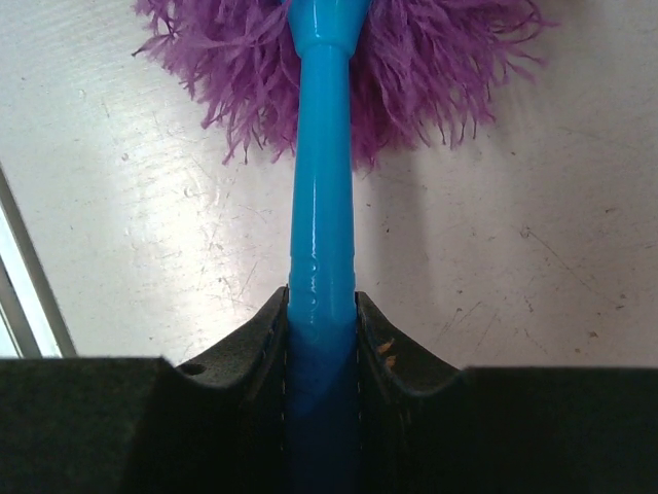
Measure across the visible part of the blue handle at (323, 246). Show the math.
Real span ≈ 1.8 cm
Endpoints: (291, 245), (353, 247)
Span in pixels = √((353 - 291)² + (247 - 245)²) = 62 px
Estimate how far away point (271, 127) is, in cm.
16.4
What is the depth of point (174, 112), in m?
0.167
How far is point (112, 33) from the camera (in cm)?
16.3
